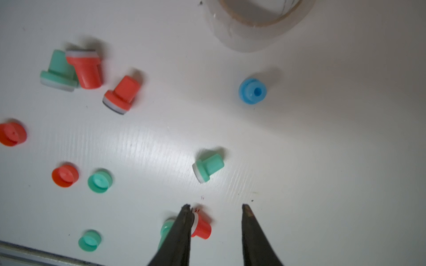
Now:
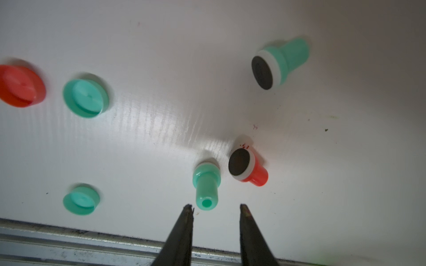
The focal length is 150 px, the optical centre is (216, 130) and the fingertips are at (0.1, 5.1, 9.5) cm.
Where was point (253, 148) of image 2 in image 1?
[202, 211]
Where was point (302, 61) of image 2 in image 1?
[219, 168]
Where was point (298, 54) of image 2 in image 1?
[215, 165]
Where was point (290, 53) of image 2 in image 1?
[209, 165]
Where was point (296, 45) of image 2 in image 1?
[213, 160]
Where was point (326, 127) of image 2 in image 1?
[252, 198]
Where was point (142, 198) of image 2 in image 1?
[129, 240]
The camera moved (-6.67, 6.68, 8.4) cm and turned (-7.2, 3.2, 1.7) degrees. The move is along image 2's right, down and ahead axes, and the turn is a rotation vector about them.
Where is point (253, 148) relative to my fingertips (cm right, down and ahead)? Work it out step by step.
Same point in image 1: (202, 211)
Lens distortion: small
With the camera's turn undone = (202, 211) rotated by (7.2, -3.2, -1.7) degrees = (197, 189)
Shift in x = 197 - 253 = -56 px
Pixels from centre = 197 - 216 = -19 px
Depth = (focal length * move right - pixels from centre * move ahead) / shift = (150 * (-6.67) - (-19) * 8.4) / (-56) = (-1000.5 - (-159.6)) / (-56) = -840.9 / (-56) = 15.0 cm
Right of the camera = (x - centre x) * depth / focal length = (253 - 216) * 15.0 / 150 = 3.7 cm
Down from the camera = (y - centre y) * depth / focal length = (148 - 130) * 15.0 / 150 = 1.8 cm
Offset = (right, down, depth) - fingertips = (3.7, 1.8, 15.0) - (0.1, 5.1, 9.5) = (3.6, -3.3, 5.5) cm
Between the fingers? no
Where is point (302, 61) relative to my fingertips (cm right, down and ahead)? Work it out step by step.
Same point in image 1: (219, 168)
Lens distortion: small
With the camera's turn undone = (219, 168) rotated by (7.2, -3.2, -1.7) degrees = (211, 148)
Shift in x = 211 - 302 = -91 px
Pixels from centre = 211 - 216 = -5 px
Depth = (focal length * move right - pixels from centre * move ahead) / shift = (150 * (-6.67) - (-5) * 8.4) / (-91) = (-1000.5 - (-42)) / (-91) = -958.5 / (-91) = 10.5 cm
Right of the camera: about 6.0 cm
Down from the camera: about -4.5 cm
Offset = (right, down, depth) - fingertips = (6.0, -4.5, 10.5) - (0.1, 5.1, 9.5) = (5.9, -9.6, 1.0) cm
Between the fingers? no
